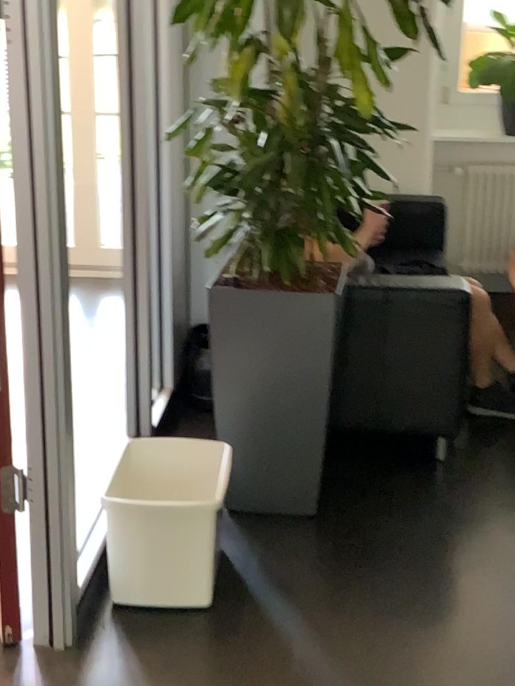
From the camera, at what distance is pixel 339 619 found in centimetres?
283

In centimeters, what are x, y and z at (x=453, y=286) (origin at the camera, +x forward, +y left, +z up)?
(357, -66, 19)

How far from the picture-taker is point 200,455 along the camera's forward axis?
3.05 metres

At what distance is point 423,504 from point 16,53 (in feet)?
6.49

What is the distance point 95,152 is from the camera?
3.30 meters

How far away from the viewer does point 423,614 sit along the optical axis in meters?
2.86

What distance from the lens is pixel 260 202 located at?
3.06 m

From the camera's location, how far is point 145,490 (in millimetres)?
2845

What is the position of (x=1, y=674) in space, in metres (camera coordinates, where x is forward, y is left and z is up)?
(2.59, 0.61, -0.79)

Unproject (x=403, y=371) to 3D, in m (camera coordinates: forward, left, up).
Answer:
(3.61, -0.50, -0.10)

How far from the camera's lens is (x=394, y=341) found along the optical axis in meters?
3.58

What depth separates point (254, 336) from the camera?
3159 millimetres

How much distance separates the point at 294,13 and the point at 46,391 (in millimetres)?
1212

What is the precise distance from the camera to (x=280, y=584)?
2985mm
